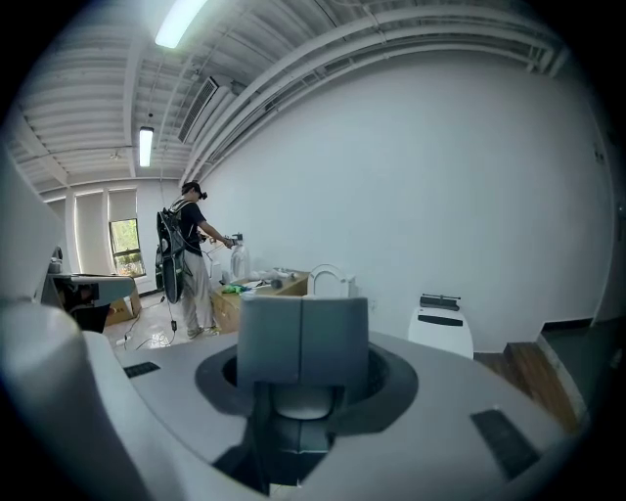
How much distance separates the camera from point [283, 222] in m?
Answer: Roughly 1.62 metres
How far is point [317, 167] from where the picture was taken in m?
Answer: Roughly 1.28 metres
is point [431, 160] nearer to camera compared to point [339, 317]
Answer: No
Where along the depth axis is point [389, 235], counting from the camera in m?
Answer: Roughly 1.03 metres
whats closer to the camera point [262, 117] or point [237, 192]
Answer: Point [262, 117]
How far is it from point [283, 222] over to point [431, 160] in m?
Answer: Roughly 1.47 metres
